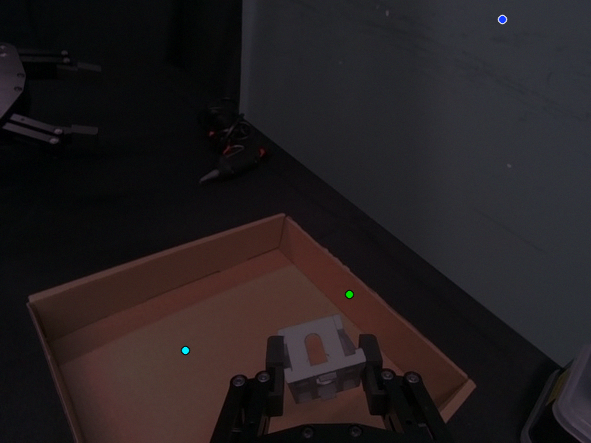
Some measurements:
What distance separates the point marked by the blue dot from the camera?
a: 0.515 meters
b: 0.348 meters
a
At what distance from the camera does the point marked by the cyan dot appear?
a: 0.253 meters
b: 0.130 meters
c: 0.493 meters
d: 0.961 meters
a
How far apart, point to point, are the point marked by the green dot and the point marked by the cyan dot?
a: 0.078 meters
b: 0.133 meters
b
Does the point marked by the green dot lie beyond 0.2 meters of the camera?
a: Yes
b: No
a
